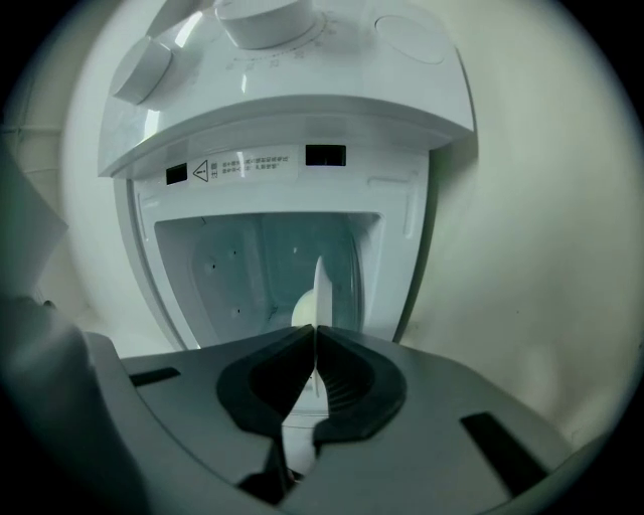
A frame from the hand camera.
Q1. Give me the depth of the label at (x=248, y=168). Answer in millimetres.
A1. 76 millimetres.

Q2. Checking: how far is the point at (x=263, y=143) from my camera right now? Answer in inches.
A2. 2.7 inches.

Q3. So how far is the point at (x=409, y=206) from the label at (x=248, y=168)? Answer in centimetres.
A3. 9.9 centimetres.

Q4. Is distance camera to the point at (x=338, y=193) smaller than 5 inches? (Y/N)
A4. Y.

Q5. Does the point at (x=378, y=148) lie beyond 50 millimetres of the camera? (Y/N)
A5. Y.

